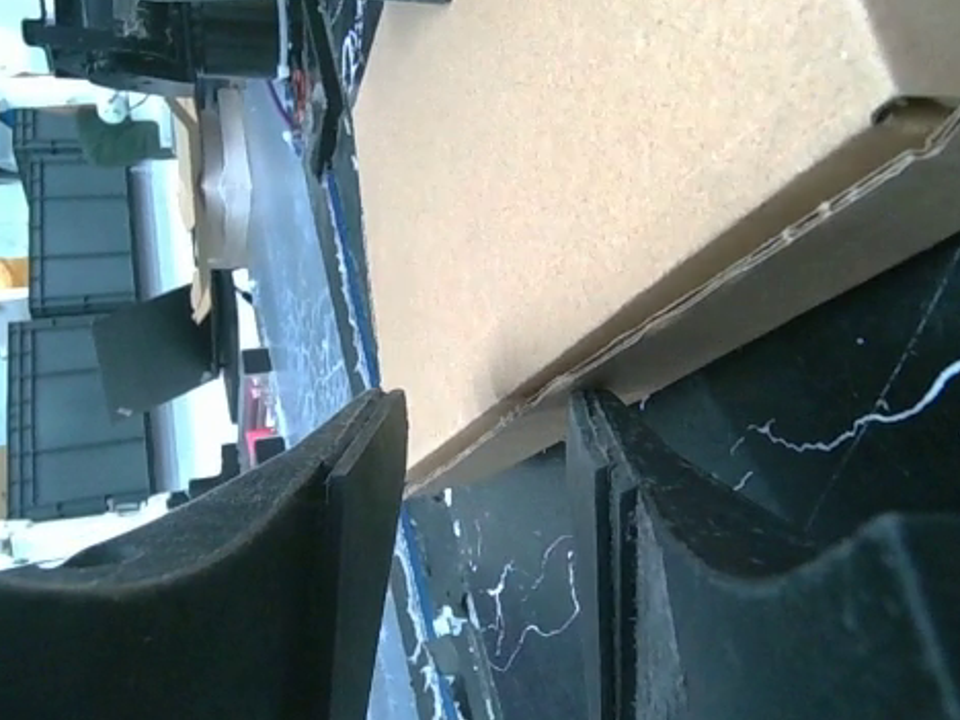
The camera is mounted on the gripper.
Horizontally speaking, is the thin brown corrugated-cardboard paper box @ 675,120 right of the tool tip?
yes
